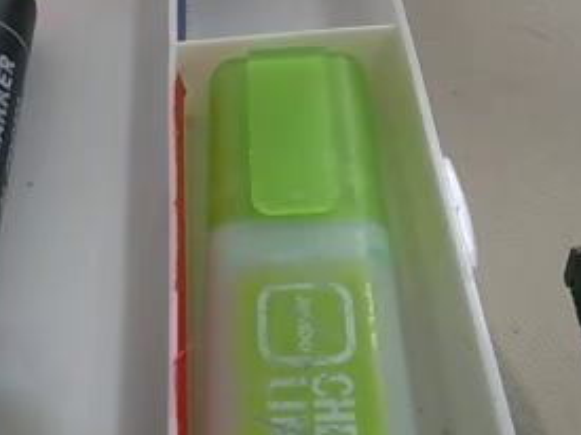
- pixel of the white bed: not in view
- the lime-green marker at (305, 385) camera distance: 10.3 centimeters
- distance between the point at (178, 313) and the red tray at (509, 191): not found
